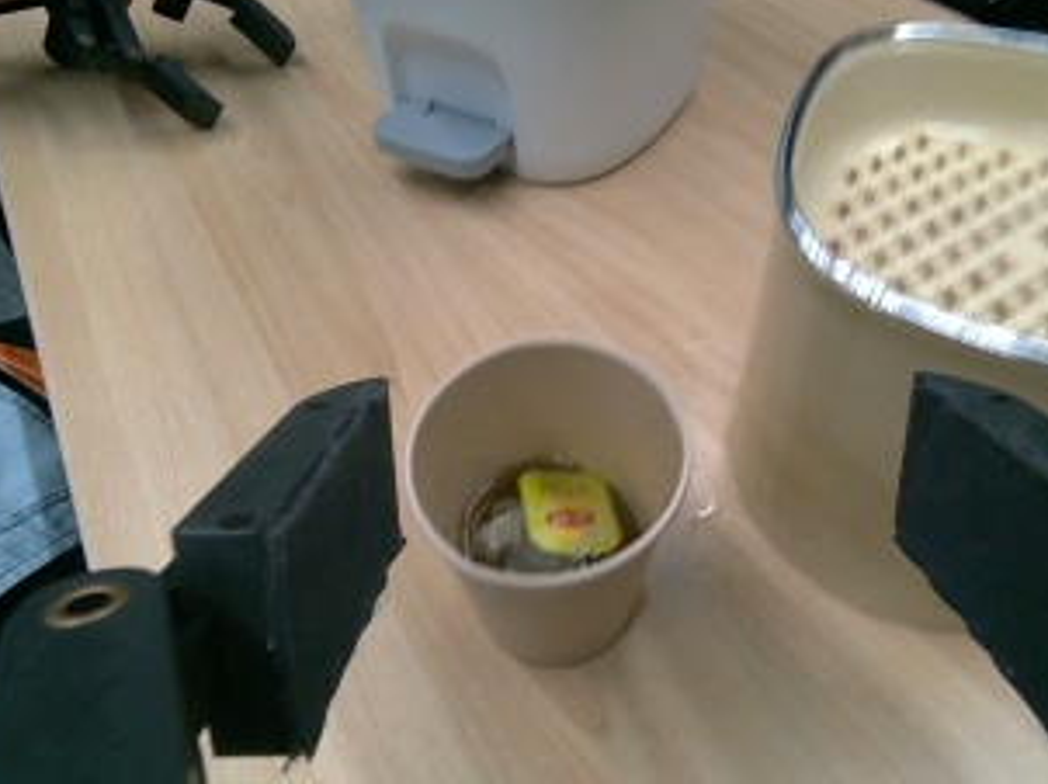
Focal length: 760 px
> will need to grip the yellow tag at 574,529, how wide is it
27 millimeters.
> What depth does the camera see the cup at 553,393 at?
225 millimeters.
